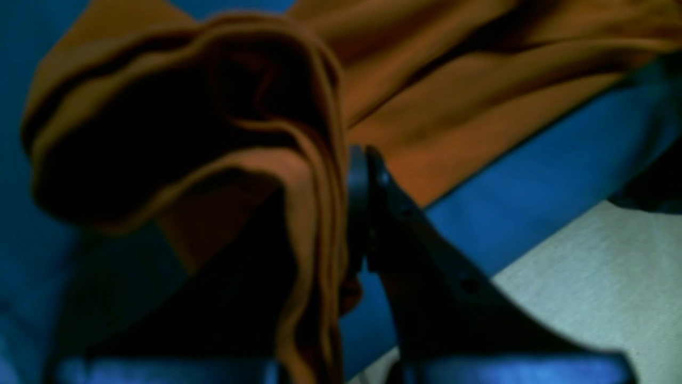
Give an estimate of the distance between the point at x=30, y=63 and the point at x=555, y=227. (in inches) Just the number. 14.7
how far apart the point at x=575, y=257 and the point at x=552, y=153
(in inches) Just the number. 41.6
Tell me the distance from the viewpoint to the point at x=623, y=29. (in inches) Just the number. 7.1
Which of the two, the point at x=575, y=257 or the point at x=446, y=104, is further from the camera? point at x=575, y=257
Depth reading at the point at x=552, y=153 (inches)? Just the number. 7.9
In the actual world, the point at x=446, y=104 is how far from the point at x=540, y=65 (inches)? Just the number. 2.4
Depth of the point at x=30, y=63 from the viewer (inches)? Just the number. 7.4
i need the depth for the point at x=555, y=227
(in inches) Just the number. 7.9
